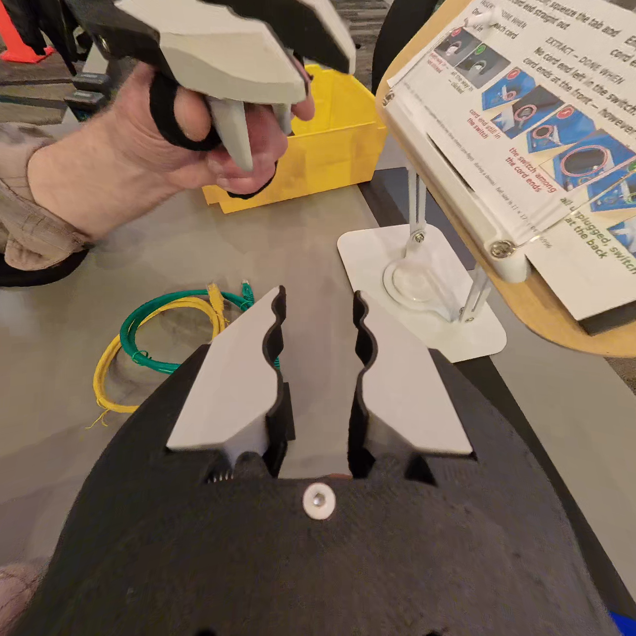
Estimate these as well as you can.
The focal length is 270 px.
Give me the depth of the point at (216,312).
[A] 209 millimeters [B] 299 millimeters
B
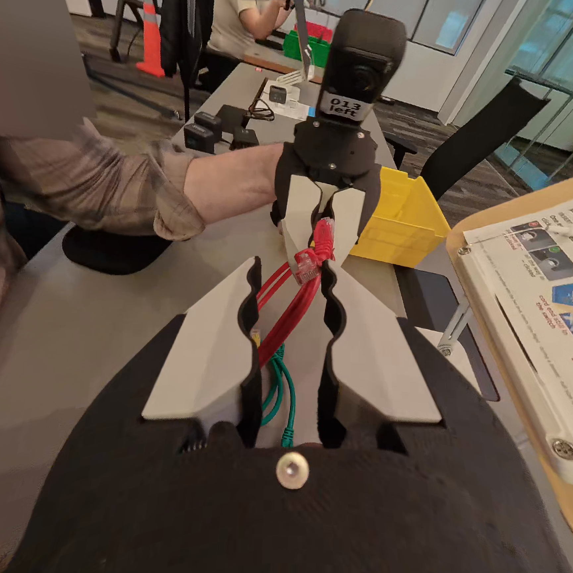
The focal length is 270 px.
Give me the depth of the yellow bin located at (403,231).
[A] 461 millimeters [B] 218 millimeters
A
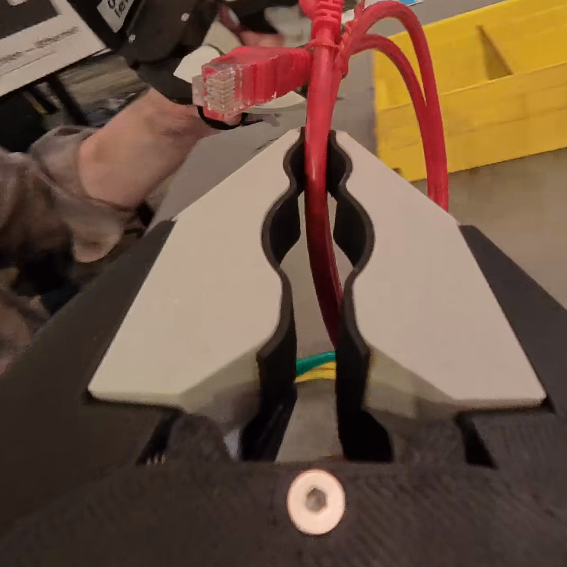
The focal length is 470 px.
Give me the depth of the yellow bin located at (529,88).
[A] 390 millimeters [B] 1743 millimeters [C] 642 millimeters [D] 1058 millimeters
A
